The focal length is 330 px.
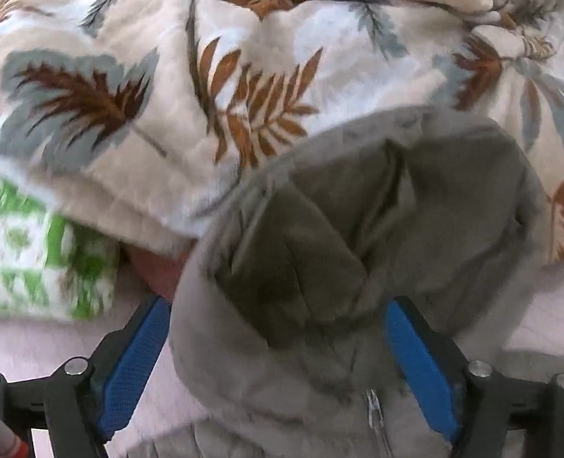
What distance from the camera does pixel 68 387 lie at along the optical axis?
0.195ft

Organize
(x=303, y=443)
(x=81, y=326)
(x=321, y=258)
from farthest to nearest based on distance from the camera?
(x=81, y=326) > (x=303, y=443) > (x=321, y=258)

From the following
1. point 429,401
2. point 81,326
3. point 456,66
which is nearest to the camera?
point 429,401

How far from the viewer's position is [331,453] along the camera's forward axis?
0.214 meters

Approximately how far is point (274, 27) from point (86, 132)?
0.588 ft

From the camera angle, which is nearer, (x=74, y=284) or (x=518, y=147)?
(x=518, y=147)

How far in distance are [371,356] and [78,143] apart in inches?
10.39

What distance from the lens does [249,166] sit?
241 mm

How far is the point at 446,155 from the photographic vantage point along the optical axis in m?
0.181

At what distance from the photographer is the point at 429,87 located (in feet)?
0.796

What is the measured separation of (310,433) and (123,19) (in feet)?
1.254

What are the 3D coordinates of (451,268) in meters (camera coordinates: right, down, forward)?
(0.131, 0.032, 0.234)

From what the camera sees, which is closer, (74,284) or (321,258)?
(321,258)

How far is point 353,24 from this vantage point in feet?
0.820

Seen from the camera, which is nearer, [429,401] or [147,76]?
[429,401]

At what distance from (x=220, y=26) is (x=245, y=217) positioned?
19.1 centimetres

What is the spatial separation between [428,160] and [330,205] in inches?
2.69

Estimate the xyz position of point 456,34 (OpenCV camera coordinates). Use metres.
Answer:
(0.165, -0.179, 0.244)

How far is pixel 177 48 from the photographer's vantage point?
0.749 feet

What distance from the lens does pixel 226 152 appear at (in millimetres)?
231

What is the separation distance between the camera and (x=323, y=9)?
258 mm

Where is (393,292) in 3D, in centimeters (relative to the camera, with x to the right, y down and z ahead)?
(8.4, 4.9, 24.1)

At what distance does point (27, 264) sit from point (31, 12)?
243 millimetres
